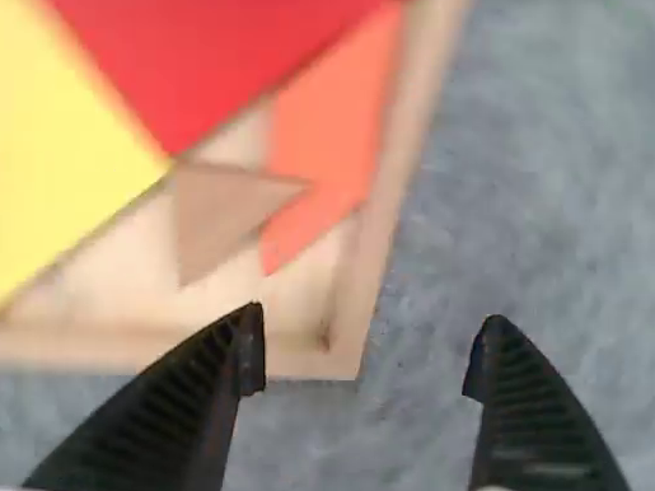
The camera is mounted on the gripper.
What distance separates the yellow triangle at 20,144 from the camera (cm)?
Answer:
approximately 13.8 cm
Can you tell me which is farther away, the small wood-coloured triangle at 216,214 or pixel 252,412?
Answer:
pixel 252,412
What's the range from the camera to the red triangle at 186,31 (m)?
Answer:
approximately 0.135 m
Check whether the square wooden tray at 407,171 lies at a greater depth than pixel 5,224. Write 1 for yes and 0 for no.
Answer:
1
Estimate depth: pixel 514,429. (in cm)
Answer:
approximately 9.5 cm
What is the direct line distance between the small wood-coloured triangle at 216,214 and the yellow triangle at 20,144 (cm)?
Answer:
approximately 5.2 cm
